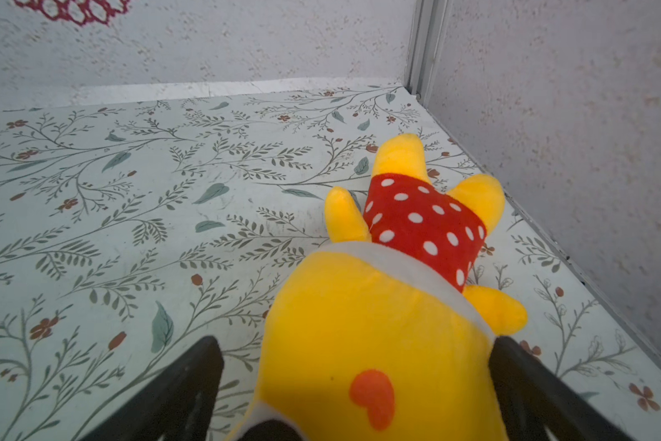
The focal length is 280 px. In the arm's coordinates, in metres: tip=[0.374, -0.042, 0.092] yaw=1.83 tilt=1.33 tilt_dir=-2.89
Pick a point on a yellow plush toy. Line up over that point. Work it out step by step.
Yellow plush toy: pixel (372, 340)
Spot straight below the gripper: (358, 355)
Gap right in the picture ≈ 0.005 m
Gap up in the picture ≈ 0.005 m
Picture right, in the arm's axes = (cos(yaw), sin(yaw)) = (cos(1.83), sin(1.83)) = (-0.256, 0.967)
Picture up, in the arm's axes = (-sin(yaw), cos(yaw)) = (-0.967, -0.256)
Move = gap right · picture right + gap up · picture up = 0.005 · (-0.256, 0.967) + 0.005 · (-0.967, -0.256) = (-0.006, 0.004) m
Target = tip + move = (0.374, -0.042) + (-0.006, 0.004) = (0.368, -0.038) m
Distance to move = √((-0.006)² + 0.004²) = 0.007 m
Lined up before the move (within 0.02 m)? 0.007 < 0.02, so yes
